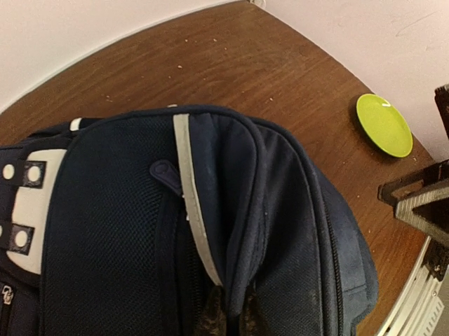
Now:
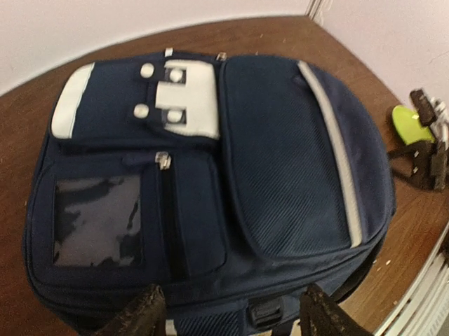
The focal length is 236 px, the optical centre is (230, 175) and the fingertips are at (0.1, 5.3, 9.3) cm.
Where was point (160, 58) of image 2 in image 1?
[23, 152]
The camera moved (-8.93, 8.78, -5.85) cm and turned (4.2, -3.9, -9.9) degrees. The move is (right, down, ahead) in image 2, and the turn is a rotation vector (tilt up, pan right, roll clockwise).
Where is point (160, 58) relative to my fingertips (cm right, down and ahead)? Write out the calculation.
Same point in image 1: (23, 152)
Lens distortion: too large to triangulate
Depth by eye ≈ 25.1 cm
Right of the camera ≈ -8.4 cm
Down from the camera ≈ -14.0 cm
Offset = (right, down, depth) - fingertips = (-8.4, -14.0, 25.1) - (0.1, 5.3, 9.3) = (-8.5, -19.3, 15.8) cm
Between the fingers? no
